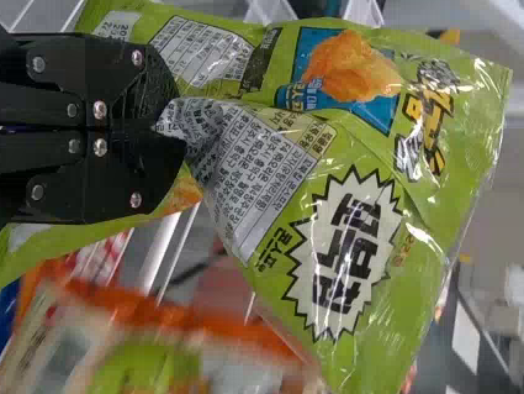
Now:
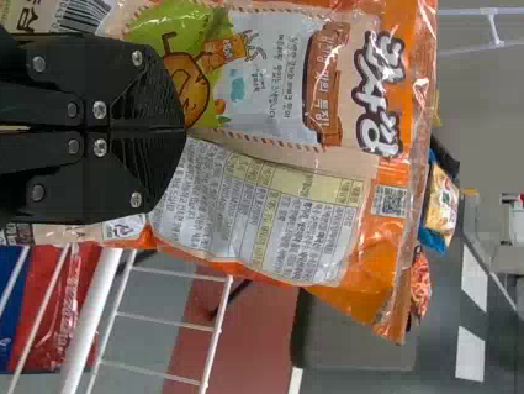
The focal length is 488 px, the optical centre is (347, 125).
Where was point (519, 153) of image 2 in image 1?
[516, 229]
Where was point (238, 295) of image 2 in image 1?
hidden
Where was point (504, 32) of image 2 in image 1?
hidden
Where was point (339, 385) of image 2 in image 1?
out of view
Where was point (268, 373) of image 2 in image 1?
out of view
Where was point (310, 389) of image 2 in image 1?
out of view
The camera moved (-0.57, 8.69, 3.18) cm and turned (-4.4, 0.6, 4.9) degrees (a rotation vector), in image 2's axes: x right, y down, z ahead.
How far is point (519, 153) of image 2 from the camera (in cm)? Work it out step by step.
Match in image 1: (516, 229)
Lens distortion: small
Corrected for the turn = (516, 229) rotated by (4.4, -0.6, -4.9) degrees = (515, 176)
Parallax in y = 176 - 153 = 23 px
Pixels from centre = 176 - 125 = 51 px
Depth = (focal length × move down - pixels from centre × move ahead) / parallax = (488 × 8.69 - 51 × 3.18) / 23 = (4240.72 - 162.18) / 23 = 4078.54 / 23 = 177.3 cm
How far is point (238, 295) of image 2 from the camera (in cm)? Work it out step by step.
Match in image 1: hidden, so can't triangulate
Depth by eye ≈ 193.2 cm
